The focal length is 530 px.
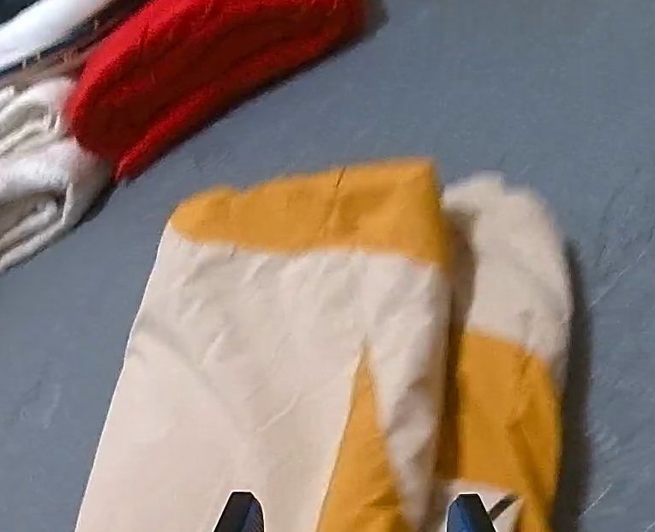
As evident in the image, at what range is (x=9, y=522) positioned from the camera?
50.7cm

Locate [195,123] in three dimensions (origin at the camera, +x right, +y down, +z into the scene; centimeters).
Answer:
(-24.4, -27.3, 95.4)

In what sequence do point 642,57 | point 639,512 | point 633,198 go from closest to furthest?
point 639,512 → point 633,198 → point 642,57

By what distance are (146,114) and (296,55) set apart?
29.6cm

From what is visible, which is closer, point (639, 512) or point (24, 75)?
point (639, 512)

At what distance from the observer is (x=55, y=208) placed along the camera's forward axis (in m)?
1.045

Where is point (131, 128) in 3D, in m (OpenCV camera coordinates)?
(-0.368, -0.272, 0.942)

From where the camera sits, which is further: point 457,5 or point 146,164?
point 146,164

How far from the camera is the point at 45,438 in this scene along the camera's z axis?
572mm

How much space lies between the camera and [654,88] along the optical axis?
0.394m

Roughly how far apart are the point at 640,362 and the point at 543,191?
6.65 inches

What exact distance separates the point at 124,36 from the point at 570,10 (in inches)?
27.90

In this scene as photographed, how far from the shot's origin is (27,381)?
71.7 cm

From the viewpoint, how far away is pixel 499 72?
0.536 metres

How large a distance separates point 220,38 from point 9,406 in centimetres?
67.2

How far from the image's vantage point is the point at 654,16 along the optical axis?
1.536 feet

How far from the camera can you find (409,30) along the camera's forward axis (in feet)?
2.475

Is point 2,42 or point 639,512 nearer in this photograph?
point 639,512

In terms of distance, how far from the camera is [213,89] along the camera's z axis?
35.27 inches

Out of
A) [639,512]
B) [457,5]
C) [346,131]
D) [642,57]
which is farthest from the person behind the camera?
[457,5]

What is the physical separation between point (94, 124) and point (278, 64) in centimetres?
36.1

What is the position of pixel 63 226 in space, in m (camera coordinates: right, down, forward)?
(-0.571, -0.107, 1.060)

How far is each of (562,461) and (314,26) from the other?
762 mm
